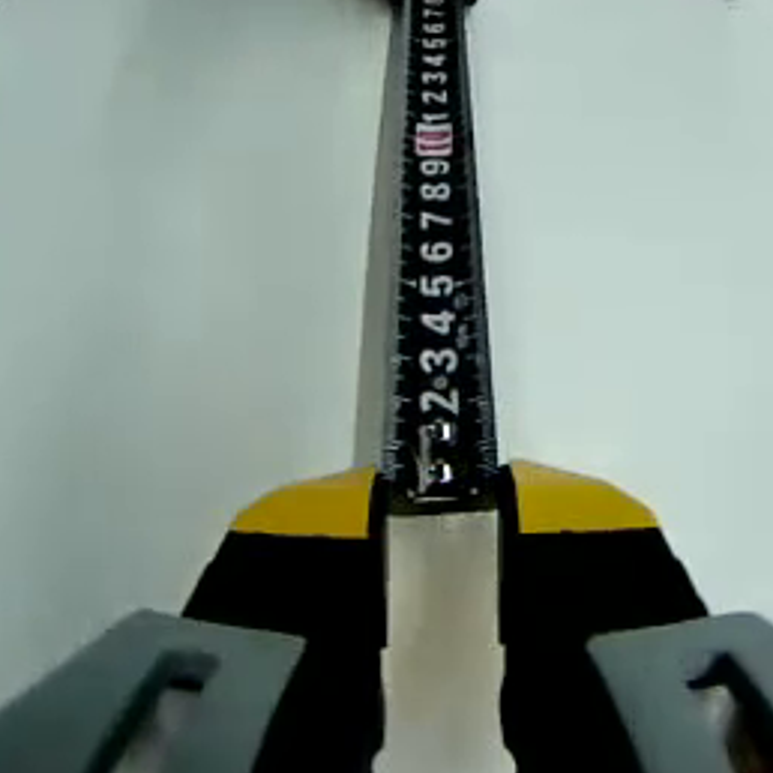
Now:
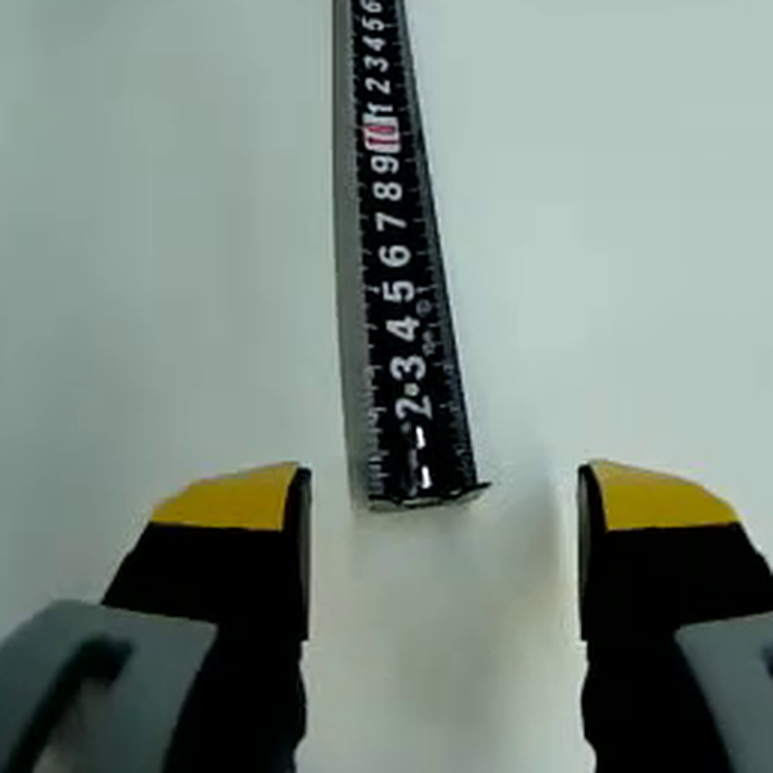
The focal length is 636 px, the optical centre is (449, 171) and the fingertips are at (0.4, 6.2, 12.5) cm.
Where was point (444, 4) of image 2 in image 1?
[513, 98]
